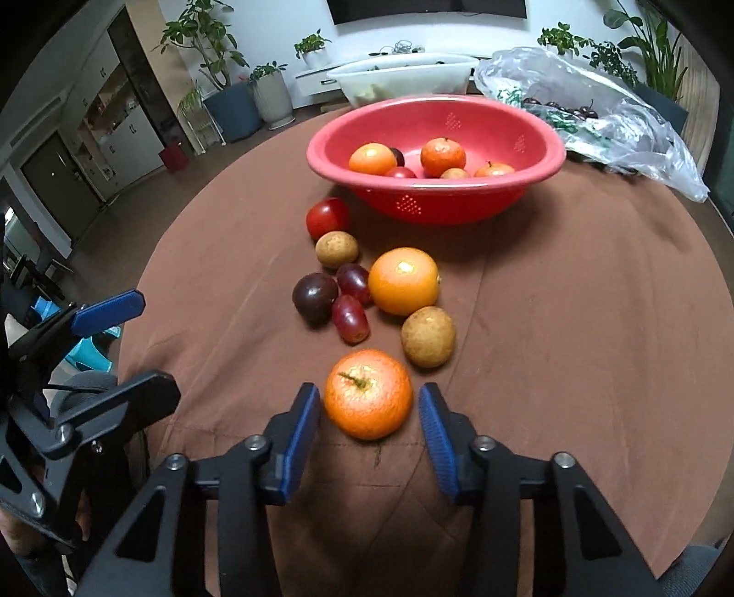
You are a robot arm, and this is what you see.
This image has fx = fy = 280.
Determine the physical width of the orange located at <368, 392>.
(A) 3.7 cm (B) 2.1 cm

(A)

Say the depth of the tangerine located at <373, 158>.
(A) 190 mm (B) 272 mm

(A)

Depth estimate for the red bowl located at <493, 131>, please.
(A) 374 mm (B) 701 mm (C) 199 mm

(C)

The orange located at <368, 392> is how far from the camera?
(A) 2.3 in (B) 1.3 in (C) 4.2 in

(C)

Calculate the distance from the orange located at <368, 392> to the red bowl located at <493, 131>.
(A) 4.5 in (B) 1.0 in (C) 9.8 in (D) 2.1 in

(C)

